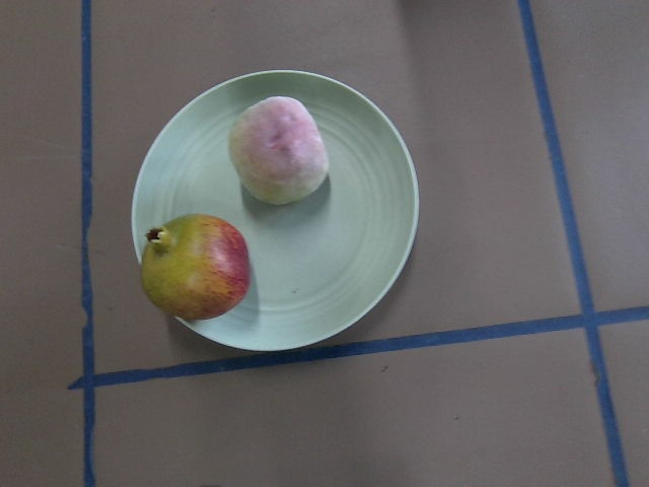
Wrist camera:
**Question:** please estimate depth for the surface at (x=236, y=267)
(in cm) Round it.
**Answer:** 33cm.

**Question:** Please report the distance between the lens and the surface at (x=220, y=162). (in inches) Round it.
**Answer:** 16in.

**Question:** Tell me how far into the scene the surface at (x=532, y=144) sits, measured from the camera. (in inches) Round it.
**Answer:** 15in.

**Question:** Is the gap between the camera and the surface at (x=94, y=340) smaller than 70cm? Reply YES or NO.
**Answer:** YES.

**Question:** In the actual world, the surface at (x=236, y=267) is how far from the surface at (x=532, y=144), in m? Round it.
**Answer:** 0.26m.

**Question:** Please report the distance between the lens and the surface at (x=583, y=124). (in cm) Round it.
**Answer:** 39cm.

